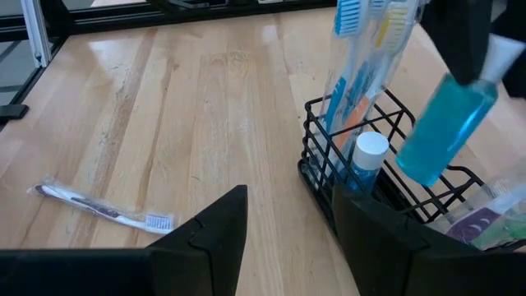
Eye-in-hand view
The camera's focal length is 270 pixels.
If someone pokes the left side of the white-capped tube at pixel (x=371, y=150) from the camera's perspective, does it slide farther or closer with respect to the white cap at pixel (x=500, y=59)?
Closer
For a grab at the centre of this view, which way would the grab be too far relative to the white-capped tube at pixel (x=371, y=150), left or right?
Left
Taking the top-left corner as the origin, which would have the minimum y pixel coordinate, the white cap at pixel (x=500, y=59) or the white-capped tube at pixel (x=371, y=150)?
The white cap
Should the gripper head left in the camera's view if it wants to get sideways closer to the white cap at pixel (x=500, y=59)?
No
